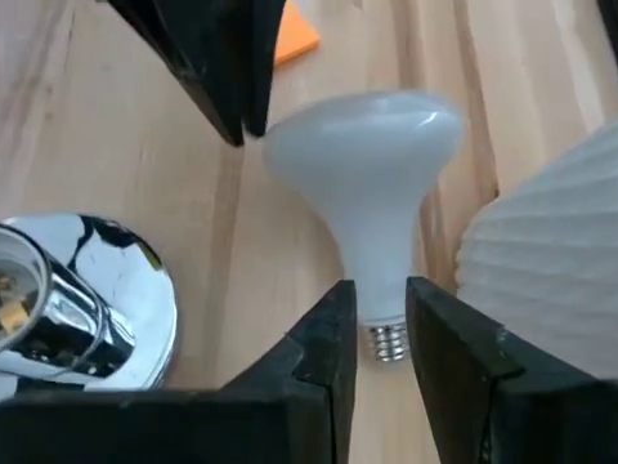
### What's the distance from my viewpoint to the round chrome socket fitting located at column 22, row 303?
14.1 cm

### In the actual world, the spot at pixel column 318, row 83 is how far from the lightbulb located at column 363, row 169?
12.2 cm

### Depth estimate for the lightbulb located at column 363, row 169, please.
16.5 cm

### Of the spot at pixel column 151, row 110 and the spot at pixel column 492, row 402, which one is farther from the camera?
The spot at pixel column 151, row 110

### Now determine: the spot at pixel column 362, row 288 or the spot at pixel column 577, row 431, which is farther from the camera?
The spot at pixel column 362, row 288

